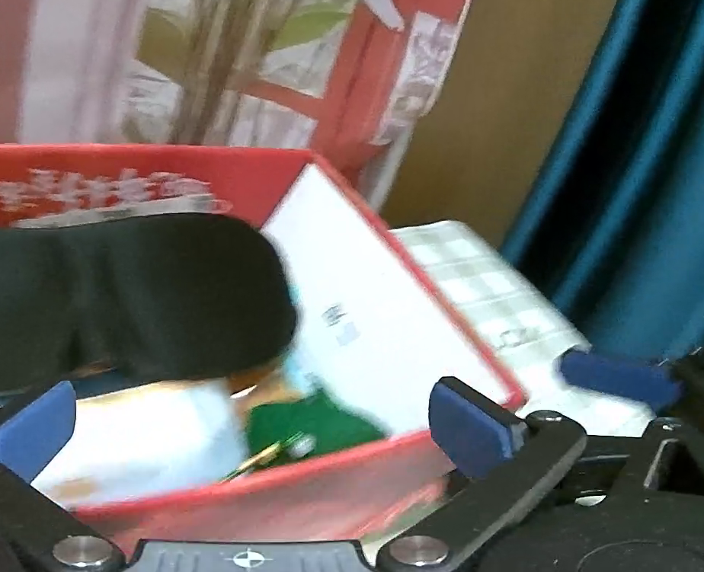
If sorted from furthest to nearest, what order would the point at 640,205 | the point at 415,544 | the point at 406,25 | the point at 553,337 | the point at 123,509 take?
the point at 640,205 > the point at 553,337 > the point at 406,25 > the point at 123,509 > the point at 415,544

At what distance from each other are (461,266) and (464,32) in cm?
26.9

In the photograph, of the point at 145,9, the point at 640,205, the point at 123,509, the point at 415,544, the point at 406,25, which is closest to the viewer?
the point at 415,544

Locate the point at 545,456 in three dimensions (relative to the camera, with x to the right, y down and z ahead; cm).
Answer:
(3.3, 2.8, 8.8)

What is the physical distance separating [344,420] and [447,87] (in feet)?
1.535

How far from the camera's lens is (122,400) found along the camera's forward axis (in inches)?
9.44

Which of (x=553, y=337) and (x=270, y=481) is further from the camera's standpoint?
(x=553, y=337)

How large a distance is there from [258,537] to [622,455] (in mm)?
165

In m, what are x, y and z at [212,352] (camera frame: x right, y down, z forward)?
(-0.067, 0.033, 0.270)

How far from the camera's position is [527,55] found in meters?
0.660

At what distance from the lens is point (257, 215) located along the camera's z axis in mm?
399

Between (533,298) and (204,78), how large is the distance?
1.338 ft

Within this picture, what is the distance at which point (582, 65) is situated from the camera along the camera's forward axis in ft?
2.228

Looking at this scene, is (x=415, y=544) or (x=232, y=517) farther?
(x=232, y=517)

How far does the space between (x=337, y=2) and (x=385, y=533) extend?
43.3cm

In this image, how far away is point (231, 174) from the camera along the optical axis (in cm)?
36.5

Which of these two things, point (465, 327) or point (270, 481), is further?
point (465, 327)

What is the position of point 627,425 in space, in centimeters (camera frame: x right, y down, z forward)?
(26.4, 13.2, 48.1)

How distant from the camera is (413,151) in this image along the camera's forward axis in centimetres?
67.1

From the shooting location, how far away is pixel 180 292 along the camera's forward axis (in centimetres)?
27.5

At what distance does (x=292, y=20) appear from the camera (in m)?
0.470

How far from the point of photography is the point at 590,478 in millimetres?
93

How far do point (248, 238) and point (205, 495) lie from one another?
0.172 metres
